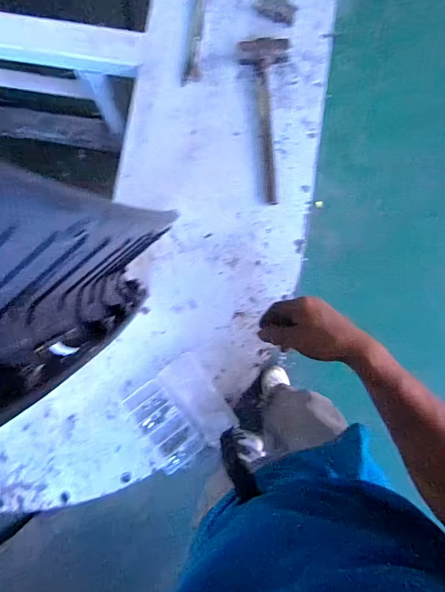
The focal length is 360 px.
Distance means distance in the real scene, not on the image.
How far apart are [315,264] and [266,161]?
0.546 meters

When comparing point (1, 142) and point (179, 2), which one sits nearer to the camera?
point (179, 2)

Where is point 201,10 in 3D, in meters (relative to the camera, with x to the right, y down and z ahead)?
(-0.059, -0.804, 1.017)

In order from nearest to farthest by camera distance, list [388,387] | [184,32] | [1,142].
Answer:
[388,387]
[184,32]
[1,142]

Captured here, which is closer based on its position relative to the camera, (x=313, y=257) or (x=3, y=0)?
(x=313, y=257)

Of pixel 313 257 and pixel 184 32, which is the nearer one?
pixel 184 32

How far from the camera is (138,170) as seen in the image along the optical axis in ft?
3.079

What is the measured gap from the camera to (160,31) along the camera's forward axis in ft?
3.319

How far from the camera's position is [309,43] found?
3.312ft

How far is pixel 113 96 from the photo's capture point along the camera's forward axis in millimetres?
1157

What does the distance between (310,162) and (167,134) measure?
0.381m

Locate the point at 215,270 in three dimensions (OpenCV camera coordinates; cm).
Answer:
(-1.8, -6.3, 91.1)

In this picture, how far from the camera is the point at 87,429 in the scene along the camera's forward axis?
0.859 m

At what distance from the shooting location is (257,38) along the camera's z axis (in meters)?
1.012

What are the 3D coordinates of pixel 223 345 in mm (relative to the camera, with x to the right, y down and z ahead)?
(3, 120, 879)

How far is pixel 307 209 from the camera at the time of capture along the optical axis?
92.8 centimetres

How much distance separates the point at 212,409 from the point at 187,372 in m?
0.102

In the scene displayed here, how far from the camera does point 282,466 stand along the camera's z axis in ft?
1.947

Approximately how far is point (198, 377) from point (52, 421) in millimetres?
361

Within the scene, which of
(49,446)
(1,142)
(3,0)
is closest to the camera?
(49,446)

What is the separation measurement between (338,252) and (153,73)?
82.4 cm

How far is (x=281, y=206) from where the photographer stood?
93.1 centimetres

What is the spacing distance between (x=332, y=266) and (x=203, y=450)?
782mm
